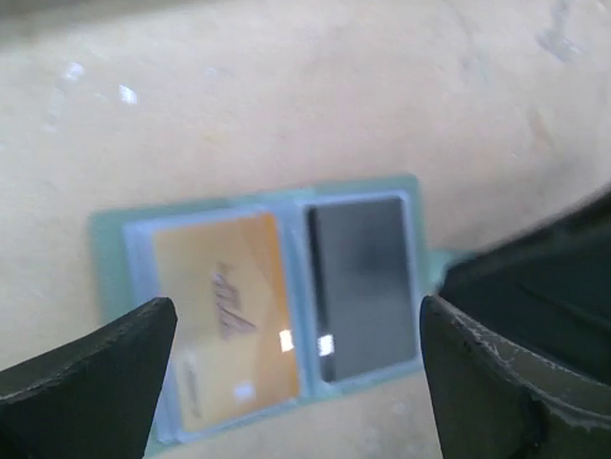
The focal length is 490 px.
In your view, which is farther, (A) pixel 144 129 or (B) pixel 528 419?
(A) pixel 144 129

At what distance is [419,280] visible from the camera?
25.6cm

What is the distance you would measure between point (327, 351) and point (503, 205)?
14.4 centimetres

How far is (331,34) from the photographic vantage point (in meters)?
0.244

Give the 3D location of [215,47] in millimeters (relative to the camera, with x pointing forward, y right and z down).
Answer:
(221, -41, -83)

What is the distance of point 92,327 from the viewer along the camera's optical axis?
20.0 centimetres

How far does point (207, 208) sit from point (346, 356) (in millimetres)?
97

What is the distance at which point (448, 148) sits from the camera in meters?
0.273

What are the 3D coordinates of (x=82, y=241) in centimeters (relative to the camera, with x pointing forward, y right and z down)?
(19.8, -9.0, 0.5)

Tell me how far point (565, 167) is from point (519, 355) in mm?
262

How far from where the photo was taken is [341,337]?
0.768ft

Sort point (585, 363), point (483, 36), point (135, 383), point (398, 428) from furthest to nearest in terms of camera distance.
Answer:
point (483, 36) > point (398, 428) > point (585, 363) > point (135, 383)

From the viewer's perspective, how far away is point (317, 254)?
228 millimetres

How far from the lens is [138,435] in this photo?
11.8 cm

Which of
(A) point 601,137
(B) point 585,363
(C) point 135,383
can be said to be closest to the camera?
(C) point 135,383

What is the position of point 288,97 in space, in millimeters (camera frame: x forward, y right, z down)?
(235, -8, -64)

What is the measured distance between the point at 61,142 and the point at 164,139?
0.132 feet

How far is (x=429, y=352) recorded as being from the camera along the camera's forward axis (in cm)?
13.4

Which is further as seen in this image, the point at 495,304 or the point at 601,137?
the point at 601,137

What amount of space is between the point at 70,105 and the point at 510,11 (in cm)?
25.8

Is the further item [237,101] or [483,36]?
[483,36]

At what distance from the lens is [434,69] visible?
270 mm

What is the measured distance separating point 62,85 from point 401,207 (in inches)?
6.38
